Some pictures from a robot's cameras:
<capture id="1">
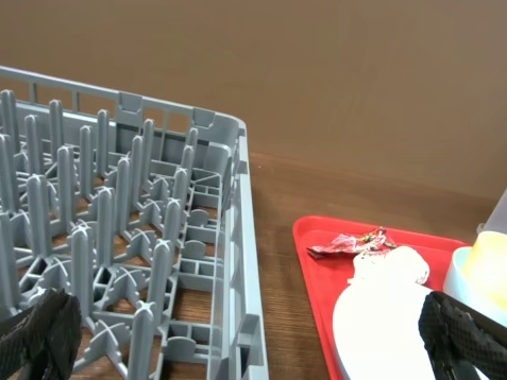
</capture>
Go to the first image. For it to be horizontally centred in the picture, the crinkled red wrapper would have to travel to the left.
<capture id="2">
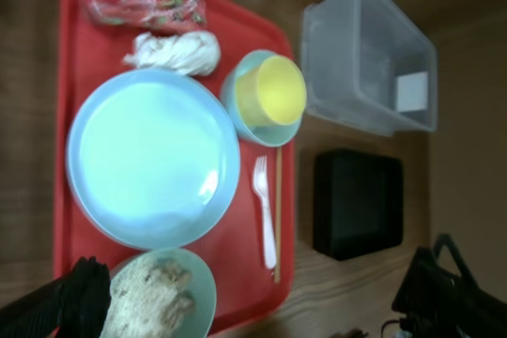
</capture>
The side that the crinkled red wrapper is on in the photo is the left.
